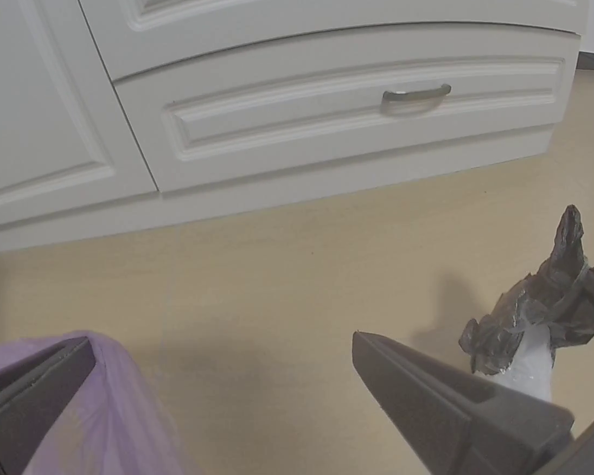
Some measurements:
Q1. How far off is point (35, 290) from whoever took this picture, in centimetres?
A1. Roughly 35.7cm.

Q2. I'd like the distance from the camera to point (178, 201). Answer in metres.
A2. Depth: 0.423m.

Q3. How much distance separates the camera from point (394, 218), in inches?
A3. I'd say 17.5in.

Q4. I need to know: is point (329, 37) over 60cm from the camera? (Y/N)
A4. N

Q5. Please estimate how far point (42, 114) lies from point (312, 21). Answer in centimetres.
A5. 37.6cm or so.

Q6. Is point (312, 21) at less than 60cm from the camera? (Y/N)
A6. Y

